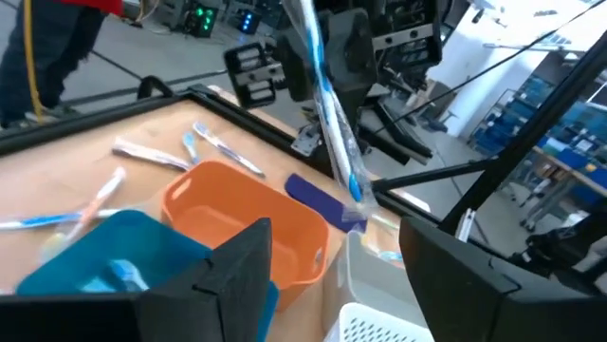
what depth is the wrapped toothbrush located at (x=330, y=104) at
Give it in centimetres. It's 19.5 centimetres away.
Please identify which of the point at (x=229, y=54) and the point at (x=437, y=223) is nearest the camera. The point at (x=229, y=54) is nearer the lens.
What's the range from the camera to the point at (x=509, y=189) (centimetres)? 518.5 centimetres from the camera.
